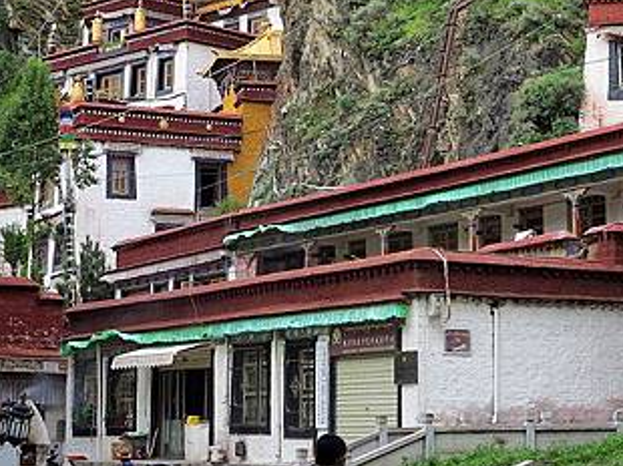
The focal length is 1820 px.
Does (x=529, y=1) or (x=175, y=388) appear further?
(x=529, y=1)

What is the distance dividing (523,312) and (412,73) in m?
32.4

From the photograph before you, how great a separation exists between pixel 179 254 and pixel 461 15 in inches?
645

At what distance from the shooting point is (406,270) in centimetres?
3223

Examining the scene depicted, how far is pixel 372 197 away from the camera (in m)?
44.7

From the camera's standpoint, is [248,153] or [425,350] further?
[248,153]

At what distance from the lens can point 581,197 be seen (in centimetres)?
4088

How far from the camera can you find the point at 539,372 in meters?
33.1

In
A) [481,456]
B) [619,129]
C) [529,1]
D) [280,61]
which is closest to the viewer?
[481,456]

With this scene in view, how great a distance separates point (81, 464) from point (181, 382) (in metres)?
3.02

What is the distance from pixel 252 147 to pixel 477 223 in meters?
29.2

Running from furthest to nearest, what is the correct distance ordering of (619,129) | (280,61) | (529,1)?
(280,61), (529,1), (619,129)

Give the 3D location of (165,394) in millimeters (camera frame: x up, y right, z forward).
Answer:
(-3642, -3282, 41046)

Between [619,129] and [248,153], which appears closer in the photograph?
[619,129]

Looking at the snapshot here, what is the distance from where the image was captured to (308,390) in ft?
115

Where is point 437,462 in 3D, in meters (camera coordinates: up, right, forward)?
(-3.76, 2.05, 29.80)

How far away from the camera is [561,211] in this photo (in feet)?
137

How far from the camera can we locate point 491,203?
4201 cm

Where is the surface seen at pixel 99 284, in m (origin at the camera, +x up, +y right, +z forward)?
(-1.70, -7.06, 60.52)

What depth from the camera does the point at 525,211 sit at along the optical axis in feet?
140

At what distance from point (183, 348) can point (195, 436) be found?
1892 millimetres

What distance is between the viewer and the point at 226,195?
6999 cm

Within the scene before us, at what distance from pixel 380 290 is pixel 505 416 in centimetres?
317
